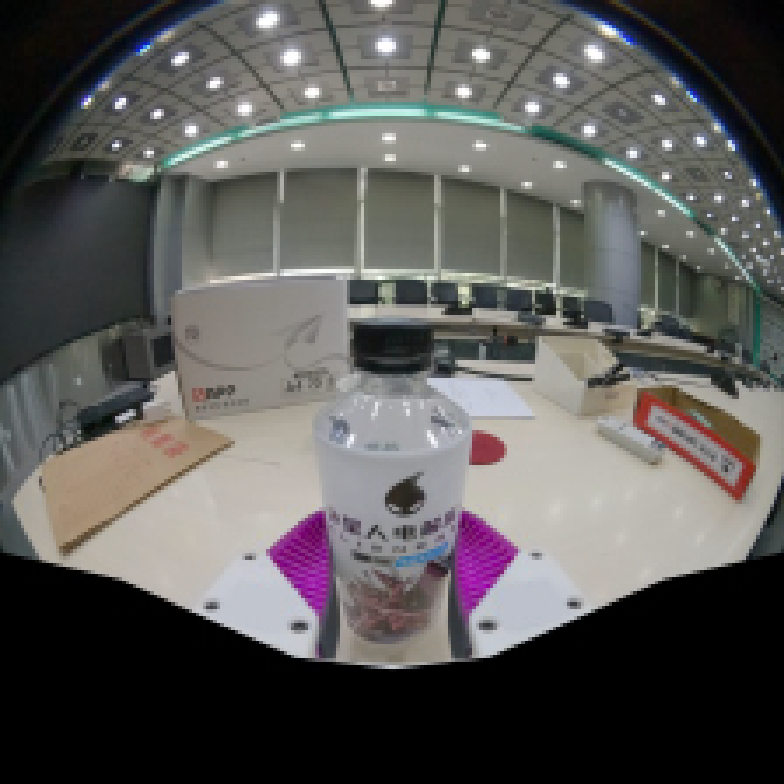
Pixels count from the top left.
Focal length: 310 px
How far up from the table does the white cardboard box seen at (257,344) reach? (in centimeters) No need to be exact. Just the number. 21
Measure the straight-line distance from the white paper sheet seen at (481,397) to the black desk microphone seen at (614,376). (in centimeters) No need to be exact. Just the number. 28
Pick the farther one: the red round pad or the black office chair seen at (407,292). black office chair
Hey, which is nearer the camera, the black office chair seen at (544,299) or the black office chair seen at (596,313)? black office chair seen at (596,313)
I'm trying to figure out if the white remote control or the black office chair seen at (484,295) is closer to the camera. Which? white remote control
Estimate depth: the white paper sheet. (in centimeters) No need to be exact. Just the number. 59
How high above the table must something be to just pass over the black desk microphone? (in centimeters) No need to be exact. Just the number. 9
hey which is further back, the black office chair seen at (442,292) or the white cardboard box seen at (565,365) black office chair
